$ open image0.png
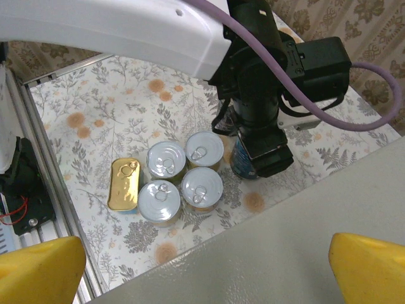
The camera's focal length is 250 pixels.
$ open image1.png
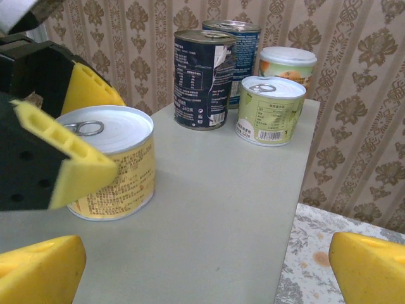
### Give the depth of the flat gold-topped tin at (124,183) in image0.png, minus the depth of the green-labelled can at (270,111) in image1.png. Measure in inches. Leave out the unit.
7.1

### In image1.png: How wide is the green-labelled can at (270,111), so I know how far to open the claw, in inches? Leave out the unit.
2.8

